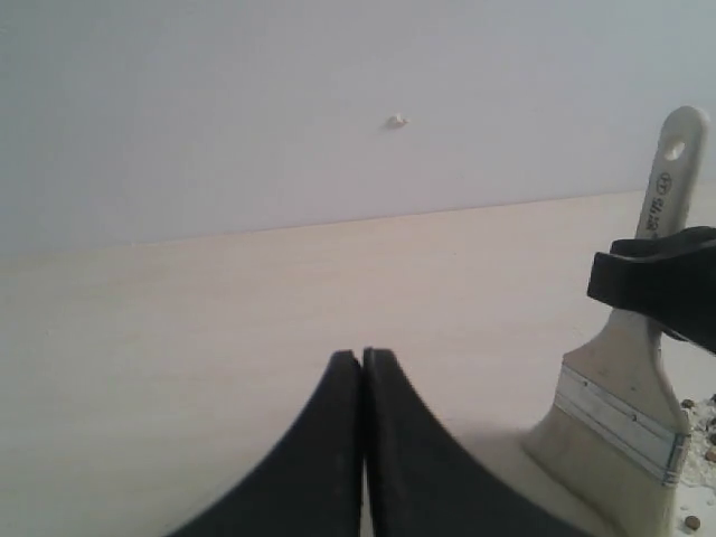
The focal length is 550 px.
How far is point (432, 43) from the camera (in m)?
0.62
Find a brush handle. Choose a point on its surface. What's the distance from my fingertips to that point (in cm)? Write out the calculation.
Where the fingertips would meet: at (363, 390), depth: about 12.0 cm
Brush handle: at (679, 150), depth: about 24.5 cm
Ahead = object depth - fingertip depth = 24.5 - 12.0 = 12.5 cm
Right of the fingertips: about 14.1 cm
Down from the fingertips: about -7.3 cm
Distance = sqrt(ahead^2 + right^2 + down^2) = sqrt(12.5^2 + 14.1^2 + (-7.3)^2) = 20.2 cm
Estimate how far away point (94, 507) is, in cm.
35.2
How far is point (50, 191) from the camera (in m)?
0.66
